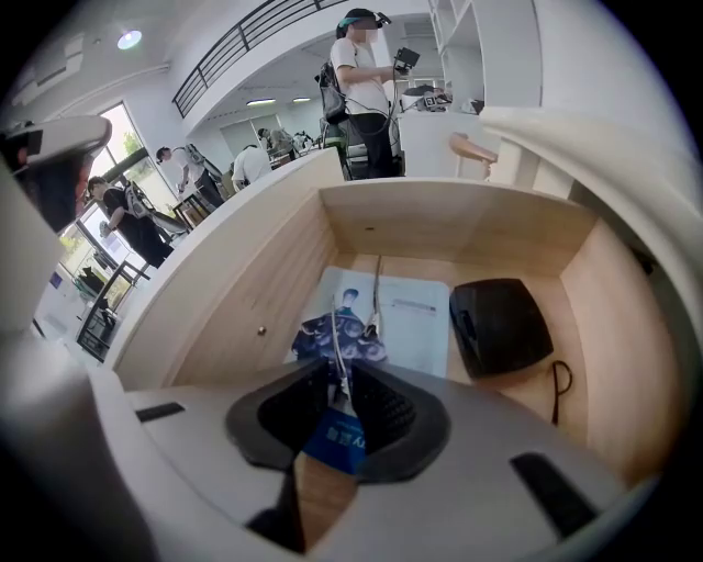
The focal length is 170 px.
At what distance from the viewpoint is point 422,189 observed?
0.106 meters

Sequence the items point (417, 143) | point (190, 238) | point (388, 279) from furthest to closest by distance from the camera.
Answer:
point (417, 143) > point (388, 279) > point (190, 238)

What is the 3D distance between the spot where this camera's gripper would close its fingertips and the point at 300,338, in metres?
0.039

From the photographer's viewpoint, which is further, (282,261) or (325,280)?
(325,280)

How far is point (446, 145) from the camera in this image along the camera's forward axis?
19.50 inches

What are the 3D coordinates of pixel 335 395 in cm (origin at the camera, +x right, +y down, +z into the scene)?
(-0.5, 7.7, 9.9)

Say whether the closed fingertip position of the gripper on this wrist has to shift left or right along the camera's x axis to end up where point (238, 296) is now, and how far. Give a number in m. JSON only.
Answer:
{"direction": "left", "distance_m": 0.052}

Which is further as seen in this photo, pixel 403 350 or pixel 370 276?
pixel 370 276

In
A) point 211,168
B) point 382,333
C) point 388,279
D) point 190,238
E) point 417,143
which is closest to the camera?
point 190,238

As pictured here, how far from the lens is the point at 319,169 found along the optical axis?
0.141m

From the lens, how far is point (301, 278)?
136 millimetres

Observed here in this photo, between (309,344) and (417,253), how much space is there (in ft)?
0.414

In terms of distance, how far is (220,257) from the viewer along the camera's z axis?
0.074 metres

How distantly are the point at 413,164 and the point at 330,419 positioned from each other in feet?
2.864

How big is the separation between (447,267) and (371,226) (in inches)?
3.11

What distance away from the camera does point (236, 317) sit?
0.277 ft

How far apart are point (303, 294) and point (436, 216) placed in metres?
0.127

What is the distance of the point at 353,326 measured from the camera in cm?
12.7

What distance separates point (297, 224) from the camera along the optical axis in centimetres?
12.2

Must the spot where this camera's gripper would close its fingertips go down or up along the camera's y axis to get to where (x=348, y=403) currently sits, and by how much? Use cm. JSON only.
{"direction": "down", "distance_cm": 2.6}

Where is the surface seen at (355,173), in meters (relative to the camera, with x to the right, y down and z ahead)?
(0.172, -1.504, 2.077)

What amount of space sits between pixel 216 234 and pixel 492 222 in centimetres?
18.1

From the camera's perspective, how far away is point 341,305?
0.463ft

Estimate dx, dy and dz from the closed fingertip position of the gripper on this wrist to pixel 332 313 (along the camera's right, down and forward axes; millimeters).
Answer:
(-2, -26, 32)

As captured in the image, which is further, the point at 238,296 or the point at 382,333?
the point at 382,333

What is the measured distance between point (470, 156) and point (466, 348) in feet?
1.536

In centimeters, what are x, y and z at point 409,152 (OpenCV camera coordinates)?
(28.6, -56.1, 58.3)
